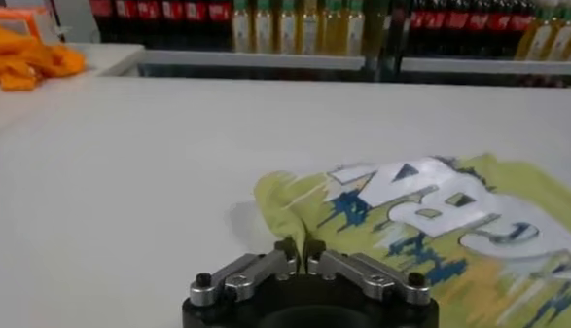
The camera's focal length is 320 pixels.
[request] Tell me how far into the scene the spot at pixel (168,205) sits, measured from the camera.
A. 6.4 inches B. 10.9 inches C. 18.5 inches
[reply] B
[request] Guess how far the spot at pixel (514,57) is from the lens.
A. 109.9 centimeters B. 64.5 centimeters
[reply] A
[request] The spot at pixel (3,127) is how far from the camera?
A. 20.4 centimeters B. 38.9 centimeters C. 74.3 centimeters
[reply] B
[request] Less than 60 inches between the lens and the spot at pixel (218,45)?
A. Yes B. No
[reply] A
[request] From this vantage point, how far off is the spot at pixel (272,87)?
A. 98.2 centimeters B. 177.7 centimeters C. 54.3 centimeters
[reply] C
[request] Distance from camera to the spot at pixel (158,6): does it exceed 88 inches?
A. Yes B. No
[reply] B
